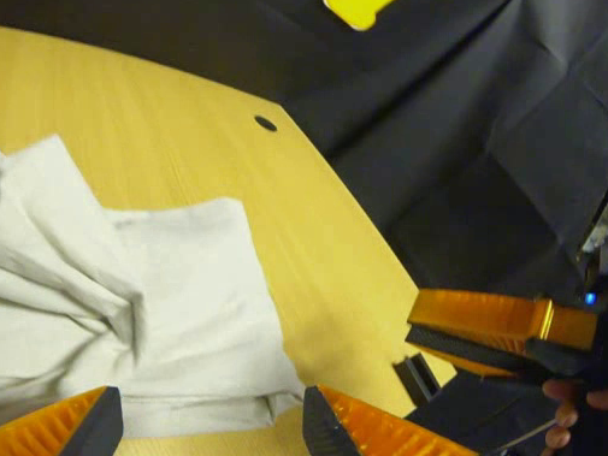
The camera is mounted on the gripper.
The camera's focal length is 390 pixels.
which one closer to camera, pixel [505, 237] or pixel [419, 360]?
pixel [419, 360]
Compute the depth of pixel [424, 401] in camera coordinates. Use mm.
roughly 468 mm
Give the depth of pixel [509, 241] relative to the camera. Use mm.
roughly 904 mm
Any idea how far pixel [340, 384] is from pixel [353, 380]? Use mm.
roughly 28 mm
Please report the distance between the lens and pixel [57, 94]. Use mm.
roughly 404 mm
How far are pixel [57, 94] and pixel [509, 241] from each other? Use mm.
roughly 1023 mm
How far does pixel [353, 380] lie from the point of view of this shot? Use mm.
roughly 439 mm
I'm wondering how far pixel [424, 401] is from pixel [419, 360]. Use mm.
roughly 67 mm
